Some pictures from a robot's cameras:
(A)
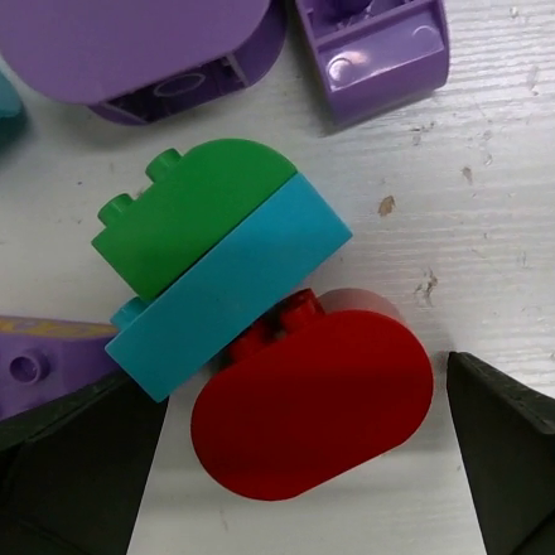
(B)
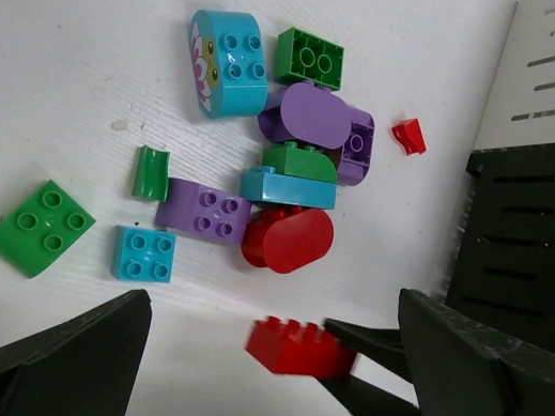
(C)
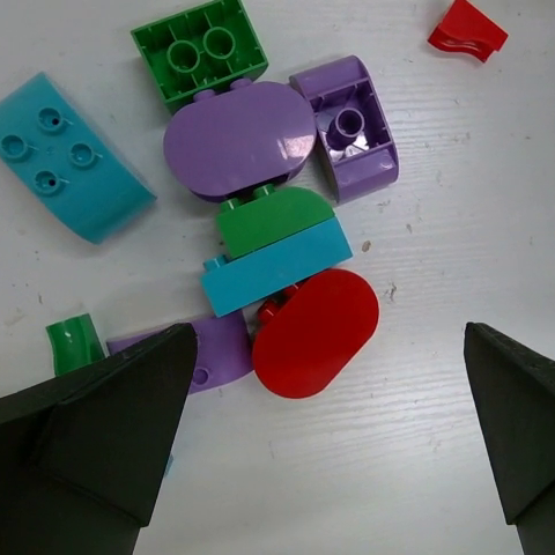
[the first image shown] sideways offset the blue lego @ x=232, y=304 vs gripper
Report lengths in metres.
0.016 m to the left

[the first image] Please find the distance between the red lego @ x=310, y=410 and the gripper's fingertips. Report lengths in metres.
0.030 m

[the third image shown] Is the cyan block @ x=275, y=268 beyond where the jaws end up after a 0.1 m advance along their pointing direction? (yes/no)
No

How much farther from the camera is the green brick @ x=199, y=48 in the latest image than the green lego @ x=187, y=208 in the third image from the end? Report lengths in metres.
0.083 m

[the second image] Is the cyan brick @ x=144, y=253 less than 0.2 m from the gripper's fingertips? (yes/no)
Yes

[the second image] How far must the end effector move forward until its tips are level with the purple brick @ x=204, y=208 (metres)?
0.108 m

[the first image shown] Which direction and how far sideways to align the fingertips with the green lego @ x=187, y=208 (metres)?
0.025 m to the left

